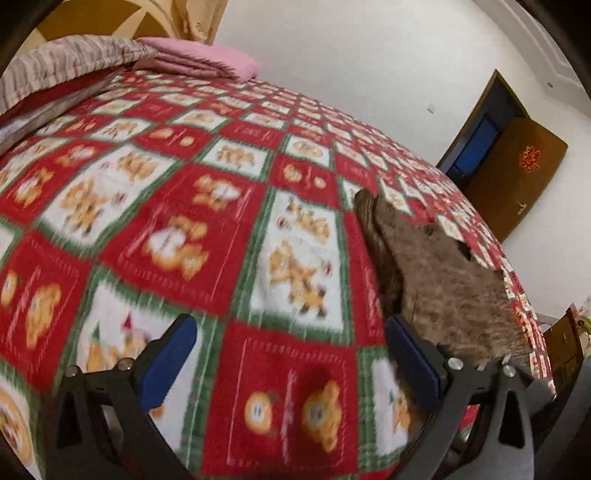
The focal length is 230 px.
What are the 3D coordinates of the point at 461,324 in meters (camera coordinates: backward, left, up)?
(-0.206, -0.210, -0.088)

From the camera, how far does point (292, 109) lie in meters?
0.56

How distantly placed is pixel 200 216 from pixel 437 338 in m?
0.24

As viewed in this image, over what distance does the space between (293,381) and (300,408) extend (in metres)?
0.02

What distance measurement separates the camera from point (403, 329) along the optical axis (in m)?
0.09

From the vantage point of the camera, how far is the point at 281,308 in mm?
143

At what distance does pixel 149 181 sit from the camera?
0.17 meters

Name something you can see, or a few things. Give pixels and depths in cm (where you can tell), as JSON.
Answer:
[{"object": "striped cover", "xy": [66, 62]}, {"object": "brown door", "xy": [517, 177]}, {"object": "folded pink cloth", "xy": [199, 61]}, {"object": "brown knit garment", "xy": [450, 288], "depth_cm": 24.2}]

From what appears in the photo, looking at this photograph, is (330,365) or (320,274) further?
(320,274)

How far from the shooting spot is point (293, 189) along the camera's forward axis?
0.822 ft

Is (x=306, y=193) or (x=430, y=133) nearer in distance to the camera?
(x=306, y=193)

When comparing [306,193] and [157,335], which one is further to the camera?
[306,193]

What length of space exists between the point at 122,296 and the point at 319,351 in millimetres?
124

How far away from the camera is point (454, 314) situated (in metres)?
0.20

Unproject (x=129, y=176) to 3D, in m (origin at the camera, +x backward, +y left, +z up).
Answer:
(-0.164, 0.148, 0.070)

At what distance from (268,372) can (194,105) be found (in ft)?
1.47

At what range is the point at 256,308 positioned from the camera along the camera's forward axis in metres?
0.14

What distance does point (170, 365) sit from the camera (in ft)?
0.25
